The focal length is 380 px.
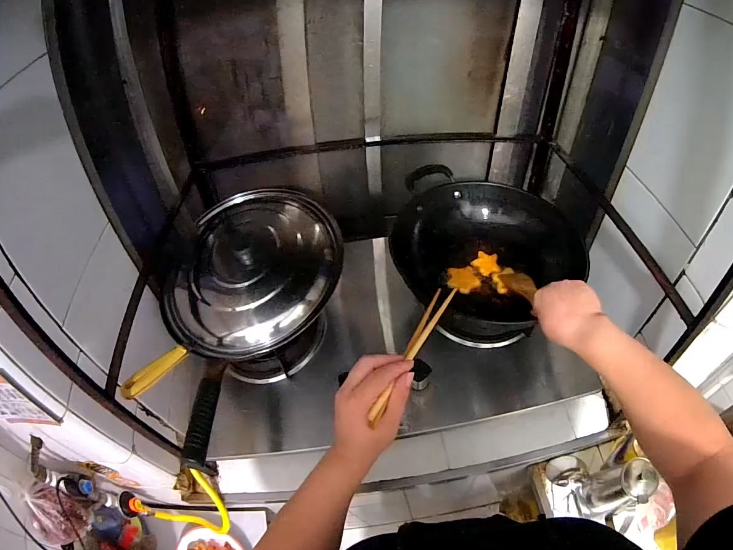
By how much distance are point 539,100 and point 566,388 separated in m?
0.682

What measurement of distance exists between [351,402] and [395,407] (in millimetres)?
47

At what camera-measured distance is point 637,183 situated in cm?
47.6

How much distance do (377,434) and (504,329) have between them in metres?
0.403

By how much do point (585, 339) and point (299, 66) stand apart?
66.3 centimetres

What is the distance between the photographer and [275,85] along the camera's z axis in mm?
657

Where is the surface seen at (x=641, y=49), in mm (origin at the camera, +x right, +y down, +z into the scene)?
(496, -476, 512)

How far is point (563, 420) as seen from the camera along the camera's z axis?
24.21 inches

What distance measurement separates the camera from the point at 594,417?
59.4 centimetres

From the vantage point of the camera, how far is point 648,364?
11.51 inches

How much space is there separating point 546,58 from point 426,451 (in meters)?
0.837

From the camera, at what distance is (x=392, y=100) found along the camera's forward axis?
2.354ft

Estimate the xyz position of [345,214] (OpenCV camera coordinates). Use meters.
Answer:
(-0.054, -0.144, 0.907)

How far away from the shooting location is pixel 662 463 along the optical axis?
0.237 meters

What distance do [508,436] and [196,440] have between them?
52.6 centimetres

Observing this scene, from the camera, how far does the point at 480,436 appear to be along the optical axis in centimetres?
61.6

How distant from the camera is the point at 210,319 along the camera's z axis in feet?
2.096

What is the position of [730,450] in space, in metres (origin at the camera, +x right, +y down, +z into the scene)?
(0.304, 0.153, 0.188)
